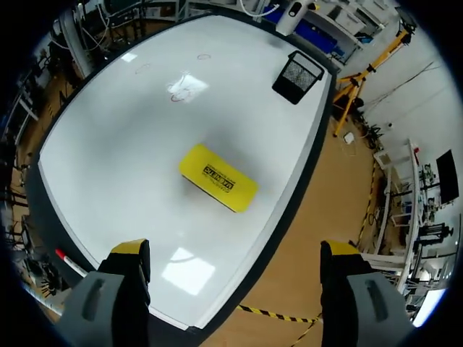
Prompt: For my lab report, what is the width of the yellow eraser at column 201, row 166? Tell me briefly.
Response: Around 4.9 centimeters across.

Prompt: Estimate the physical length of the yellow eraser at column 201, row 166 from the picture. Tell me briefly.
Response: Best guess, 10.9 centimeters.

